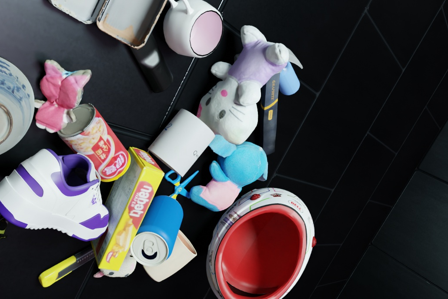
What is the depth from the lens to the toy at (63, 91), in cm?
55.9
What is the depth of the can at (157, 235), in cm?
76.2
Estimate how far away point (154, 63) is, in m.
0.630
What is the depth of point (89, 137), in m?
0.587
